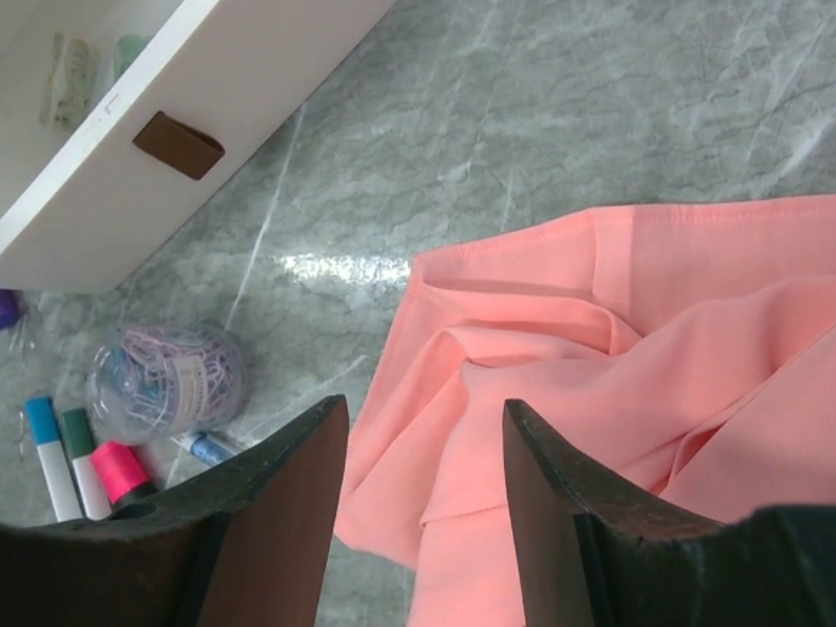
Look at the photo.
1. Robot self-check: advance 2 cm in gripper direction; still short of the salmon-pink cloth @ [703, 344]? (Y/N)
Y
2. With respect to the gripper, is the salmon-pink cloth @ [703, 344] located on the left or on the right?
Right!
